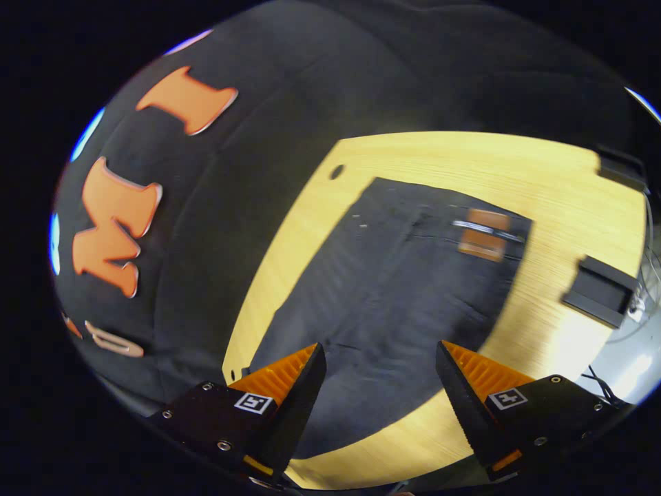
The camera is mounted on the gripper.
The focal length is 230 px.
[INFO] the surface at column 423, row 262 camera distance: 0.259 m
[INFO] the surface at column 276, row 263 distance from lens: 0.584 m
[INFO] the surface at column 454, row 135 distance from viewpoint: 0.308 m
